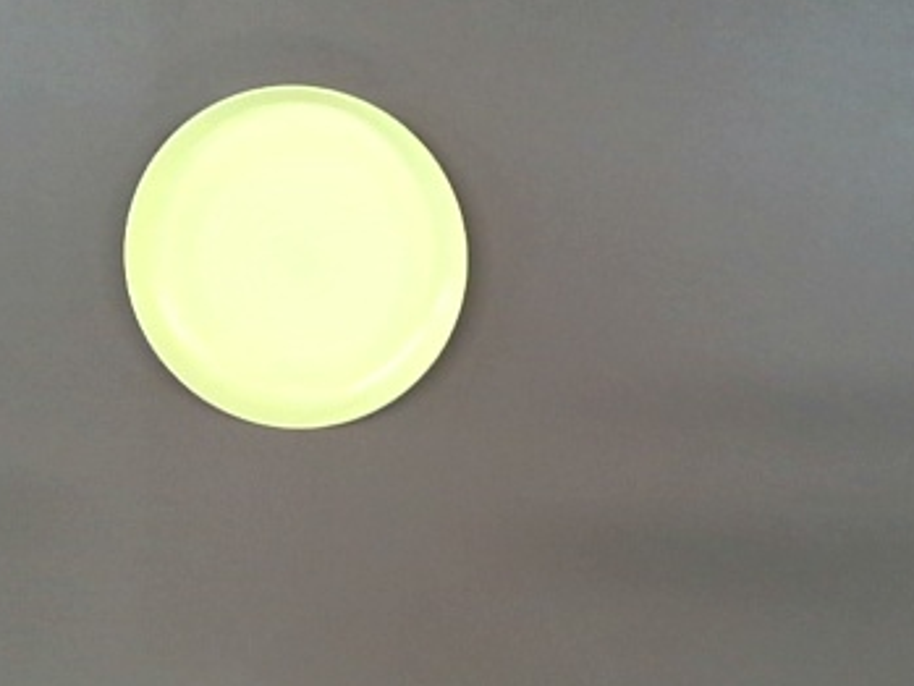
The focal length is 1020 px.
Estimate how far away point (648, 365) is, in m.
0.579
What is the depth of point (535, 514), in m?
0.601
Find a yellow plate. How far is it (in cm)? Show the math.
Location: (297, 247)
Opposite edges: (294, 87), (294, 428)
Apparent size = 428 - 87 = 341 px
Physical size ≈ 18.6 cm
Depth = focal length * physical size / apparent size = 1020 * 18.6 / 341 = 55.6 cm
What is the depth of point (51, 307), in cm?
56.9
